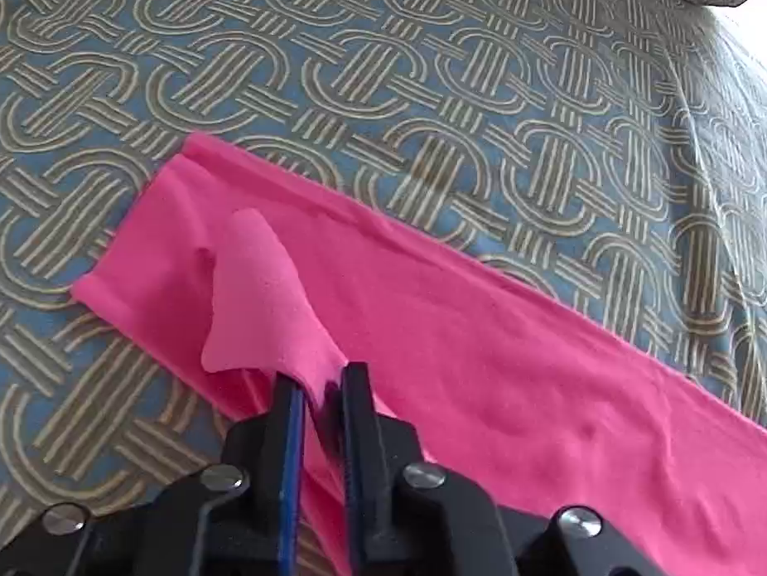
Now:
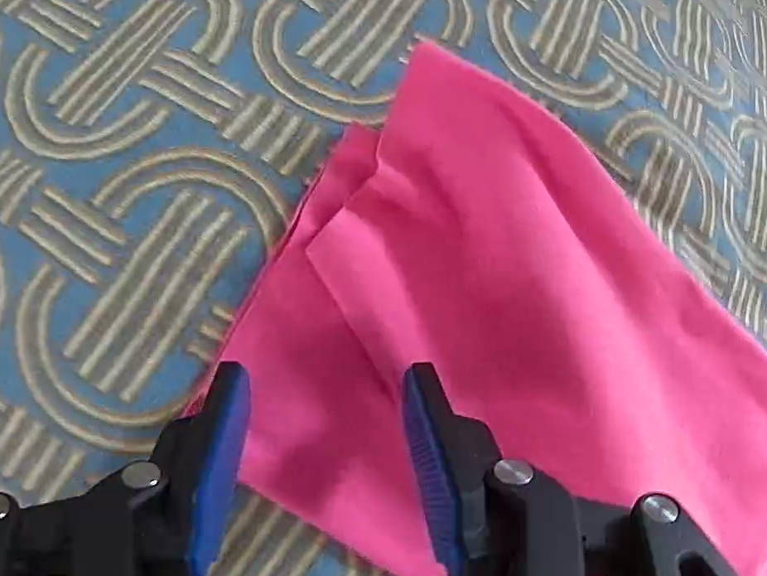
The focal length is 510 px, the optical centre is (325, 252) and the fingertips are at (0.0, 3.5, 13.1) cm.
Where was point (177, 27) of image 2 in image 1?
[100, 86]
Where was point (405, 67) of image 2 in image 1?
[239, 104]
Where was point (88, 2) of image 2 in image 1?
[49, 69]
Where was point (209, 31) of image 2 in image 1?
[119, 86]
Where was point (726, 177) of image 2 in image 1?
[506, 160]
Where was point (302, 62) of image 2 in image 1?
[173, 102]
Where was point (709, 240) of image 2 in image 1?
[484, 201]
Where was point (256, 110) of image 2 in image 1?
[142, 127]
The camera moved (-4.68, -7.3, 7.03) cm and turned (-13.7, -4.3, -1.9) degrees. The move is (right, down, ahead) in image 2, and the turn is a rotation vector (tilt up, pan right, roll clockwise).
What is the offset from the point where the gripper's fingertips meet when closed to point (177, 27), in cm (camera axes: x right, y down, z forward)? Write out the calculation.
Match in image 1: (100, 86)
Lens distortion: too large to triangulate
Depth by eye ≈ 14.0 cm
Right of the camera ≈ -4.5 cm
Down from the camera ≈ -6.8 cm
From the fingertips = (right, down, depth) - fingertips = (-4.5, -6.8, 14.0) - (0.0, 3.5, 13.1) = (-4.5, -10.3, 0.9) cm
Between the fingers? no
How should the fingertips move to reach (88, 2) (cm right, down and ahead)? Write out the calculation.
Match in image 1: (49, 69)
Lens distortion: too large to triangulate
Depth by eye ≈ 13.9 cm
Right of the camera ≈ -7.8 cm
Down from the camera ≈ -8.1 cm
From the fingertips = (right, down, depth) - fingertips = (-7.8, -8.1, 13.9) - (0.0, 3.5, 13.1) = (-7.8, -11.6, 0.8) cm
Between the fingers? no
